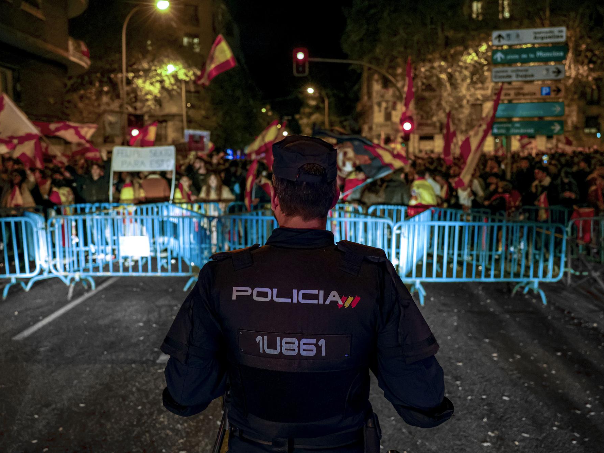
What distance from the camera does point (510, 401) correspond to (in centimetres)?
430

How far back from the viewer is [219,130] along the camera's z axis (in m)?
48.1

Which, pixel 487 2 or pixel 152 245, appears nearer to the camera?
pixel 152 245

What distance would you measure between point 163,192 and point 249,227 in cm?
425

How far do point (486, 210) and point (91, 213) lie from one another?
745 cm

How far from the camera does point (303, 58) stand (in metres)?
17.8

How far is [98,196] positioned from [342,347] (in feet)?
37.0

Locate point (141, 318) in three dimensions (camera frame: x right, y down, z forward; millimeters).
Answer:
(-2064, 1183, 6678)

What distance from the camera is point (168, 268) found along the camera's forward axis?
928 cm

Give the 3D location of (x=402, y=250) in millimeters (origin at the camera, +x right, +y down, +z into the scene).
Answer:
(1483, 351, 7642)

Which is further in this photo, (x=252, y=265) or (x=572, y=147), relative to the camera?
(x=572, y=147)

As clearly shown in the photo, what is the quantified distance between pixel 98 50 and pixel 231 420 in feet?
131

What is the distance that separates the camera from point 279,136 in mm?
12754

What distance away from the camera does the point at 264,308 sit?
1.78m

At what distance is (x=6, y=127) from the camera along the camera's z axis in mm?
10306

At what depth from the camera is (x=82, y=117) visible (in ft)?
126

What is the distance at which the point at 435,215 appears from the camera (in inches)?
392

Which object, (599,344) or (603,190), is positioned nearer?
(599,344)

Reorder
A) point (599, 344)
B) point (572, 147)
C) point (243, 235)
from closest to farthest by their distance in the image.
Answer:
point (599, 344) → point (243, 235) → point (572, 147)

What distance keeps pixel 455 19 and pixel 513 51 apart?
75.2 ft

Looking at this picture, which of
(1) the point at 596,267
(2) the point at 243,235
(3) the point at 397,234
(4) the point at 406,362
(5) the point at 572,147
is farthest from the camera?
(5) the point at 572,147

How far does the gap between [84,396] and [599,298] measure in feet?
22.3

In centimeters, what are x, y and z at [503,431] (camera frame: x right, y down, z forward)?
(150, 152, 384)
